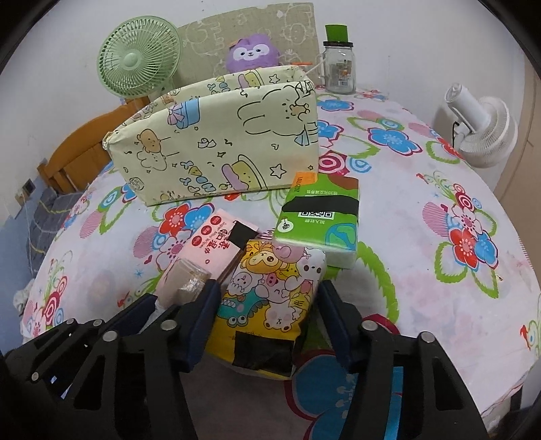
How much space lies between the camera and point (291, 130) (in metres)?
0.14

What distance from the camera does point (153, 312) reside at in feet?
0.39

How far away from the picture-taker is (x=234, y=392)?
0.300 ft

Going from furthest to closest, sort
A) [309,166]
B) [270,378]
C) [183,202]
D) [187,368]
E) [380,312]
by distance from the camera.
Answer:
1. [183,202]
2. [309,166]
3. [380,312]
4. [270,378]
5. [187,368]

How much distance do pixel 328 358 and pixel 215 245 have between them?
102 millimetres

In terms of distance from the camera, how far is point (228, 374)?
3.90 inches

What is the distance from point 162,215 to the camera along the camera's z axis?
198mm

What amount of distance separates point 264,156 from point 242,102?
0.05 m

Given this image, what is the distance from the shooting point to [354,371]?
0.201 ft

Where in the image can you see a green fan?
(139, 58)

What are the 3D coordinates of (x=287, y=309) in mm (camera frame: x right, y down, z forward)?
(9, 38, 97)

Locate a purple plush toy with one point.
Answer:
(252, 51)

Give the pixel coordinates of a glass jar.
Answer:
[338,71]

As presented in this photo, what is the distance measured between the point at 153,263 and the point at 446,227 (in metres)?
0.26

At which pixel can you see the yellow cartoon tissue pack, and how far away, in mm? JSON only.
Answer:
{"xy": [271, 298], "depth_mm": 102}

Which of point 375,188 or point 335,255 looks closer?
point 335,255

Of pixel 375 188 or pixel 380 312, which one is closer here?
pixel 380 312

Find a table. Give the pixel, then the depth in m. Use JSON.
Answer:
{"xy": [440, 271], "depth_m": 0.112}

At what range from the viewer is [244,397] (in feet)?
0.29

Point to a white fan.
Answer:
[484,129]

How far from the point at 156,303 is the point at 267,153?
0.460 ft

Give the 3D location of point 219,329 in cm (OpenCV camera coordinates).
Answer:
(-2.5, 4.9, 9.5)

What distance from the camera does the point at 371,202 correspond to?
16.5 cm
